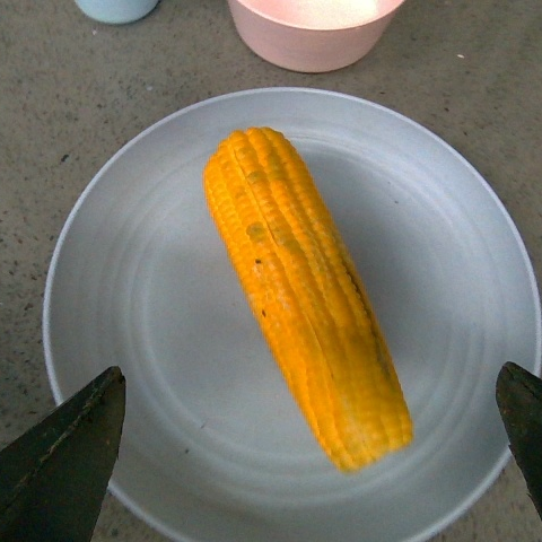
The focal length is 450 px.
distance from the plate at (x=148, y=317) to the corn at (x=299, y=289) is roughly 8 cm
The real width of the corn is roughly 5 cm.
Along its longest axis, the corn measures 15 cm.
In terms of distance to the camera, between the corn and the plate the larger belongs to the plate.
